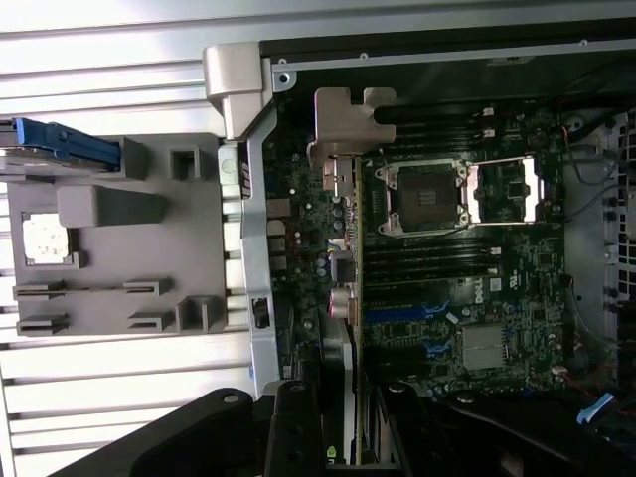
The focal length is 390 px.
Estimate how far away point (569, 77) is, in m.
0.311
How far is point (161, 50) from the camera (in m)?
0.396
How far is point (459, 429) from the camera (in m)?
0.100
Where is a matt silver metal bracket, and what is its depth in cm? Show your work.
Pixel: (239, 91)
Endpoints: (235, 44), (243, 139)
Span in pixels = √((243 − 235)² + (139 − 44)²) = 95 px
Real span ≈ 5.6 cm
Distance = focal length × real span ÷ span in pixels = 390 × 5.6 ÷ 95 = 23.0 cm
